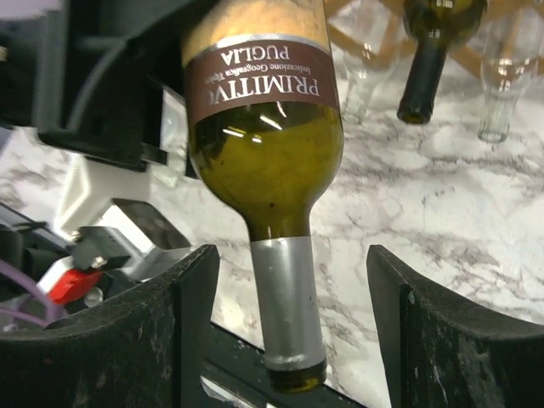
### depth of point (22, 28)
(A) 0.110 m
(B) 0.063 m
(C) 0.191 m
(C)

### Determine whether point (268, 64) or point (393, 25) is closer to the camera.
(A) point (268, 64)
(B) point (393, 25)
(A)

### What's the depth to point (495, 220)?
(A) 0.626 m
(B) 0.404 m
(B)

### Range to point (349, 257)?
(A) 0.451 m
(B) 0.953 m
(A)

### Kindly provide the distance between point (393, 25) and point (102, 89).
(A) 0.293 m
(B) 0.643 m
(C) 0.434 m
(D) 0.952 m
(C)

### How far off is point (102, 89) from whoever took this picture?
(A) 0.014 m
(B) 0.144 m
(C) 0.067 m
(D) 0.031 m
(B)

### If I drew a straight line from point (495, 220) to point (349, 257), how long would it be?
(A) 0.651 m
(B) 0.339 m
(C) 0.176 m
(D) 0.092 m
(C)

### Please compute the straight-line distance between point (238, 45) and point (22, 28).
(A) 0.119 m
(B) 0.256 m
(A)

